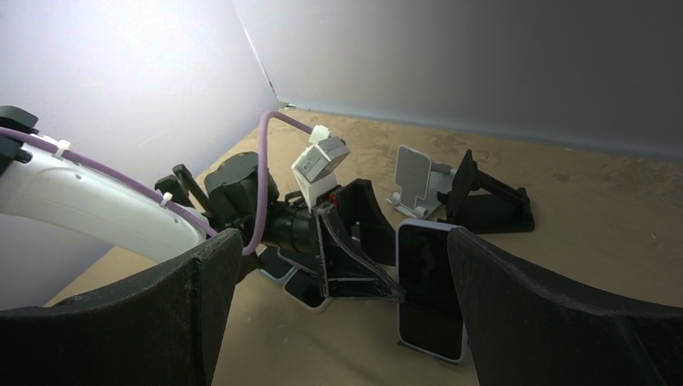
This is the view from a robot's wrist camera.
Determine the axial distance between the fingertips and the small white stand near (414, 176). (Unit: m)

0.26 meters

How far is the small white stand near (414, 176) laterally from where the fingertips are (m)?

right by 0.10 meters

